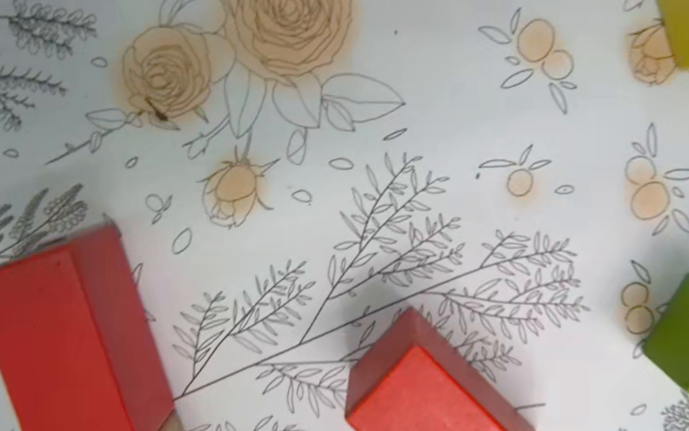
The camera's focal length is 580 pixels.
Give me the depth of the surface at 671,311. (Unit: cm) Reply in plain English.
It's about 18.4 cm away.
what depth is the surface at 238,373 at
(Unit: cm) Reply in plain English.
The surface at 238,373 sits about 19.9 cm away.
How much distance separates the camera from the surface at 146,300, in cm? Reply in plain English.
It's 19.6 cm away.
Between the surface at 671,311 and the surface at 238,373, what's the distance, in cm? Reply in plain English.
Approximately 14.1 cm.
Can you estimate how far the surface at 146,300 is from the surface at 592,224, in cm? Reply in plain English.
14.4 cm or so.
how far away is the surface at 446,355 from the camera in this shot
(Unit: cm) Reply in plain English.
Roughly 17.6 cm from the viewpoint.
